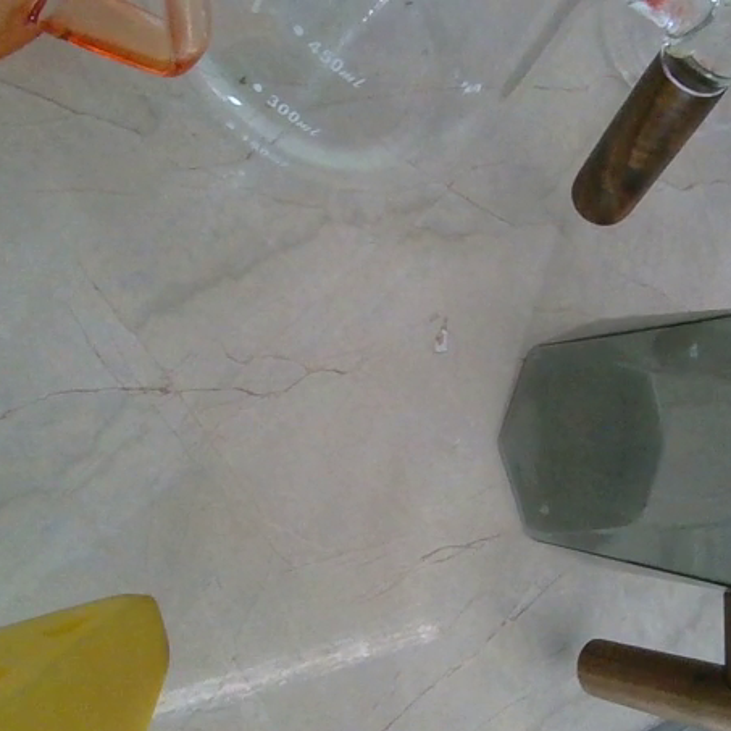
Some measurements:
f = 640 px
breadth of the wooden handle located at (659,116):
0.8 inches
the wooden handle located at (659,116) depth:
6.6 inches
